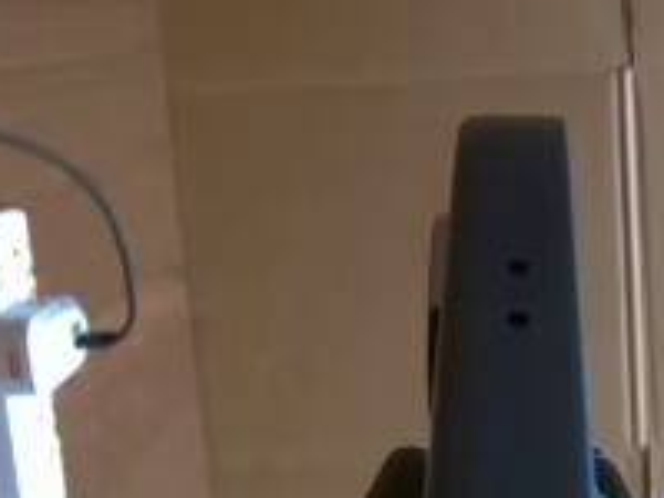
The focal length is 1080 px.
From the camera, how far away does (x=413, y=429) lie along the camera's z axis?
109.4 centimetres

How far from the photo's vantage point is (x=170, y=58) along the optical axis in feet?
3.432

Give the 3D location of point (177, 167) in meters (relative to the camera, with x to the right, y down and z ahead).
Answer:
(-0.144, -0.080, 1.071)

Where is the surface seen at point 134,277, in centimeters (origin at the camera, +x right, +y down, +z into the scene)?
(-16.2, 2.1, 96.3)

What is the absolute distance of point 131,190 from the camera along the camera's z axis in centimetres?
96.1

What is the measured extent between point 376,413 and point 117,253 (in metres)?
0.316

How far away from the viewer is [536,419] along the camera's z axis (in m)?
0.082

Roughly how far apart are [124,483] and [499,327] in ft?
2.887

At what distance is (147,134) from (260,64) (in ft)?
0.403

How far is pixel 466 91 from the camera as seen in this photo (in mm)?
1000

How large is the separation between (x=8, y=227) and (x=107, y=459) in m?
0.271

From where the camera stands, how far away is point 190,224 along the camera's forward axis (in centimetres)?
108.3

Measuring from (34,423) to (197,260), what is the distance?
37.9 cm

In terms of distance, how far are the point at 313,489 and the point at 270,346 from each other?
0.501 feet

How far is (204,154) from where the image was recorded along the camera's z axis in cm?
106.4

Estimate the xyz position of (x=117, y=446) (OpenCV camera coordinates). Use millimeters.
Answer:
(-164, 154, 920)

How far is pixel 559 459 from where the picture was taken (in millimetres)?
78

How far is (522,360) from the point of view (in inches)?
3.41
